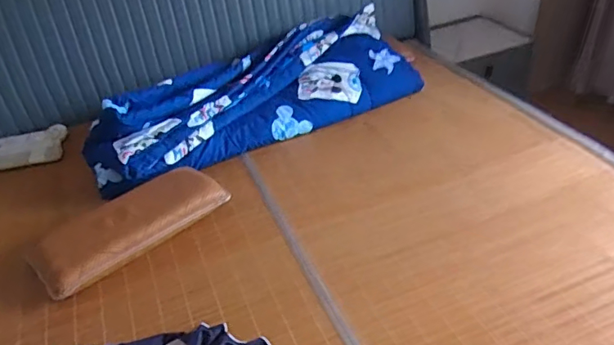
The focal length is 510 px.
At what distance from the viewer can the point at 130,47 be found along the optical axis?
1.79m

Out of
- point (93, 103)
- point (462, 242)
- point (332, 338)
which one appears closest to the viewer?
point (332, 338)

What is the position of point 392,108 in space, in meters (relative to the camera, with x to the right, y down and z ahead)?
(0.293, -0.218, 1.740)

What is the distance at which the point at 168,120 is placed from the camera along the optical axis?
1496mm

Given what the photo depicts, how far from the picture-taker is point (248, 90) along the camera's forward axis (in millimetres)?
1649

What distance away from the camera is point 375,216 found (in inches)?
52.89

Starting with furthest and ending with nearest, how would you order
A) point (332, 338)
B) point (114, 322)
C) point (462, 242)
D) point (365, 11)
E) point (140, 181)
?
1. point (365, 11)
2. point (140, 181)
3. point (462, 242)
4. point (114, 322)
5. point (332, 338)

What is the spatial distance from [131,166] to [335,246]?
61.0cm

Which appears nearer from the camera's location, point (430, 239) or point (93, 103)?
point (430, 239)

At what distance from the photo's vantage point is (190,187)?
137.5 centimetres

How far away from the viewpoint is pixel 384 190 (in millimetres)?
1427

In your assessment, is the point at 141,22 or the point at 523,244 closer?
the point at 523,244

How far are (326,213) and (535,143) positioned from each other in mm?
692

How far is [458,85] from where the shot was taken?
1.90 metres

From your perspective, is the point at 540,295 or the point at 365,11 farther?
the point at 365,11

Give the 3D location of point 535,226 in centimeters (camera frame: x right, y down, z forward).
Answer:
(56.7, 13.5, 125.2)

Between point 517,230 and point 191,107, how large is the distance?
994 mm

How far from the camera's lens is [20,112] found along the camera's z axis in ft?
5.64

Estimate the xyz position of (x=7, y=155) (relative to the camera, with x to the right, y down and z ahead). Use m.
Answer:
(-1.003, -0.055, 1.690)

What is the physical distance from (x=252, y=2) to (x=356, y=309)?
1.31 meters

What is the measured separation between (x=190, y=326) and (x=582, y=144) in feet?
3.98

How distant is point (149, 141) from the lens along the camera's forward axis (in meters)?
1.44

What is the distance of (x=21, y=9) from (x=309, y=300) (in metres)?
1.37
